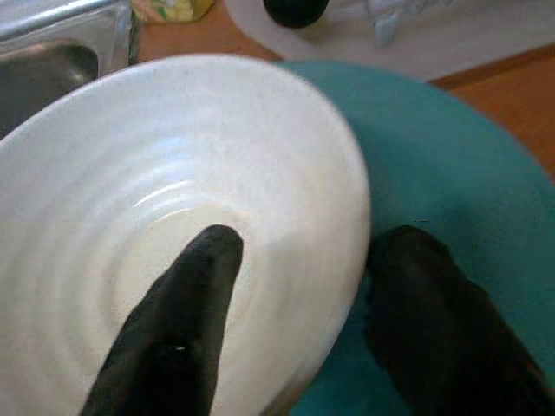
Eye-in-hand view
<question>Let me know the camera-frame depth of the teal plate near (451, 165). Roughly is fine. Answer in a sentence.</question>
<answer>Its depth is about 6 inches.</answer>
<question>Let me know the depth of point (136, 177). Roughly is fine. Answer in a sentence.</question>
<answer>Its depth is about 6 inches.</answer>
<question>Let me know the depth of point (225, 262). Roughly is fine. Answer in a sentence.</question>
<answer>Its depth is about 3 inches.</answer>
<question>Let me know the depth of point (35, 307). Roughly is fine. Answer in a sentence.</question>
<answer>Its depth is about 6 inches.</answer>
